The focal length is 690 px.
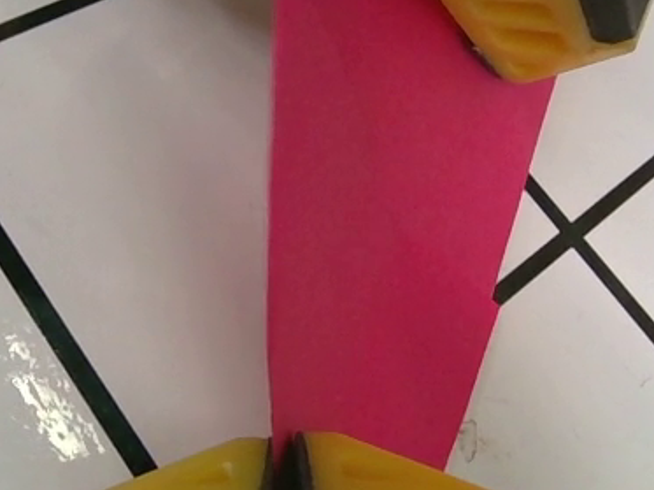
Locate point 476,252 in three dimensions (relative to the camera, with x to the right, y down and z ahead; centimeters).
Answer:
(2.9, 0.1, 13.8)

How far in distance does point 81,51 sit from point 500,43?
0.268 ft

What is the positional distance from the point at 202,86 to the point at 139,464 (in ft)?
0.244

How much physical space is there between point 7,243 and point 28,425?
1.26 inches

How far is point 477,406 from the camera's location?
5.30 inches

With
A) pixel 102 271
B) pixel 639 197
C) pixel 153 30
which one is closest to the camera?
pixel 102 271

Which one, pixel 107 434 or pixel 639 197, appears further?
pixel 639 197

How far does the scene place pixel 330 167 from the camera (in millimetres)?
105

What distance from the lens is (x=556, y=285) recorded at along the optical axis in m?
0.149

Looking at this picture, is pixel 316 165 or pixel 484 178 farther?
pixel 484 178

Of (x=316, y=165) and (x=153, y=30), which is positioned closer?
(x=316, y=165)

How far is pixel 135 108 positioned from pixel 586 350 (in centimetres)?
10.4

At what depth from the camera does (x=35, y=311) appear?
0.116 m

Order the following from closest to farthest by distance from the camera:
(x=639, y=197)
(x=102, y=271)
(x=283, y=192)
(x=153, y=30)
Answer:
(x=283, y=192) → (x=102, y=271) → (x=153, y=30) → (x=639, y=197)

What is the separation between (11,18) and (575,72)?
0.131m

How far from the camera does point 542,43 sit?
0.106m

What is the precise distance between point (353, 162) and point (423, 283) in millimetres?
29

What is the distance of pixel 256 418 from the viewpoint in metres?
0.121

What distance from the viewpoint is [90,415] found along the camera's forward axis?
0.113m

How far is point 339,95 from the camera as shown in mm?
102

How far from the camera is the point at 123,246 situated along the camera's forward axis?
0.125 metres

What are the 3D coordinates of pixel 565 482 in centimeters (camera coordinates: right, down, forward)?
(4.4, 4.4, 13.4)

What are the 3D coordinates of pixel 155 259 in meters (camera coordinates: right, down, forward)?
(-0.032, 0.003, 0.126)
